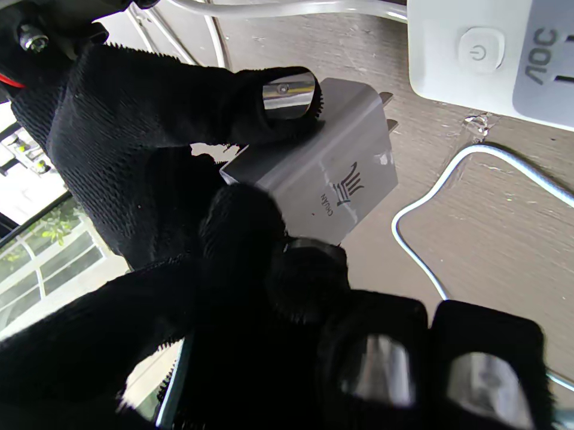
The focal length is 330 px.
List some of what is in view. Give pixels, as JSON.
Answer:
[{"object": "charger", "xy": [323, 161]}]

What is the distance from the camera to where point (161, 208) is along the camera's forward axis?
12.6 cm

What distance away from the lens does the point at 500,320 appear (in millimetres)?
64

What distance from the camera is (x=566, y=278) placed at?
7.60 inches

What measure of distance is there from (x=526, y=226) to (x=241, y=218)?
7.26 inches

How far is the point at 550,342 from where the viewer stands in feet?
0.788

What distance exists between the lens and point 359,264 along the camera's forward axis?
43.1 cm

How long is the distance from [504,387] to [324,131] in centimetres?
7.8

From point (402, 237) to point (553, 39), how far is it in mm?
215

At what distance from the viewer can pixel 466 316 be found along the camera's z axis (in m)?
0.065

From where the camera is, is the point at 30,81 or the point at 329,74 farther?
the point at 329,74

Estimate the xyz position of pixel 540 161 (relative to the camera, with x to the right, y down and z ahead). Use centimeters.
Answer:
(12.3, -2.6, 16.1)

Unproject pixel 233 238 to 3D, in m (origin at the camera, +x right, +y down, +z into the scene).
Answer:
(-0.013, 0.006, 0.081)

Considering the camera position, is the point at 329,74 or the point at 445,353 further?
the point at 329,74

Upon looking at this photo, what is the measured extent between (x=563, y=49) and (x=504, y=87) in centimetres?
2.1

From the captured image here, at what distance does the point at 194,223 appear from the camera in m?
0.133

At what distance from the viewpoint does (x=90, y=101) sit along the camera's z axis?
0.097 meters

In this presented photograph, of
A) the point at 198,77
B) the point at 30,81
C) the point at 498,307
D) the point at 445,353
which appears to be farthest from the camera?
the point at 498,307
